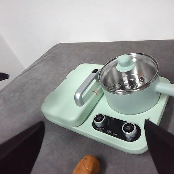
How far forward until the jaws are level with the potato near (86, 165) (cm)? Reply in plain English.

The along-axis distance from the fingertips to the potato near (86, 165) works out to 18.6 cm.

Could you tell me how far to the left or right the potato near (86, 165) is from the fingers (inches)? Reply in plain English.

Laterally, the potato near (86, 165) lies away from the gripper tips by 0.7 in left.

